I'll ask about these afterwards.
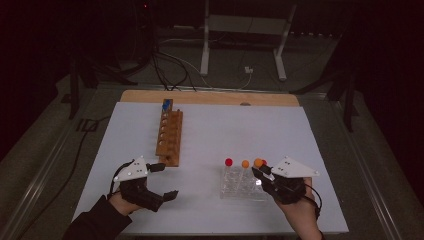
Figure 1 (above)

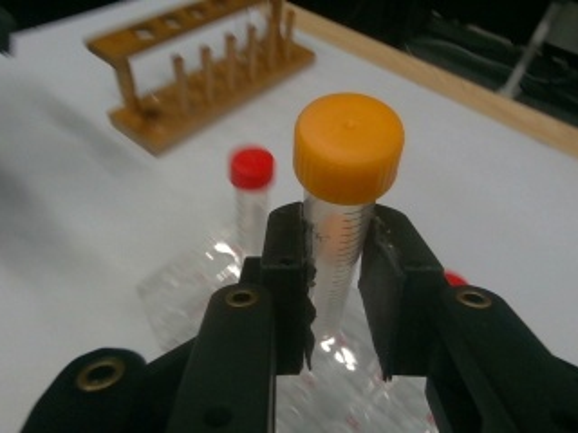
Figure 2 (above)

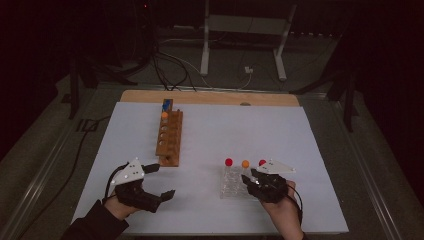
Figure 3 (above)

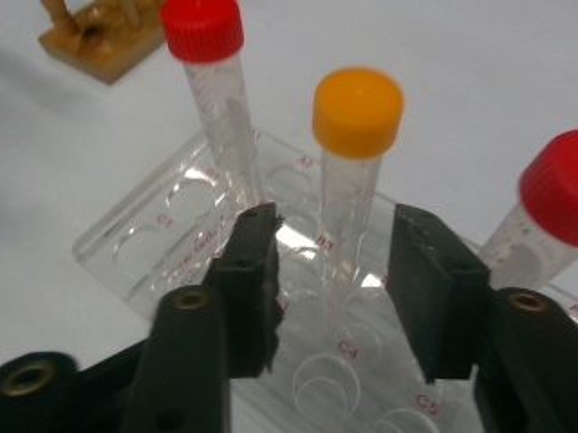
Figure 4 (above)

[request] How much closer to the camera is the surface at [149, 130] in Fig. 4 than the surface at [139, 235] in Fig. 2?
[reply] 1.8 inches
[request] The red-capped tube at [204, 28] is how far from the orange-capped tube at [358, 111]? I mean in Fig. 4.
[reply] roughly 1.7 inches
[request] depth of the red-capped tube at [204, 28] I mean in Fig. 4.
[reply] roughly 3.8 inches
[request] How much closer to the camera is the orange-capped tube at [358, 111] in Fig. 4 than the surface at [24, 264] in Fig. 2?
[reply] 7.4 inches
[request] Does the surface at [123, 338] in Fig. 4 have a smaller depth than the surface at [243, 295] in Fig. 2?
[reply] no
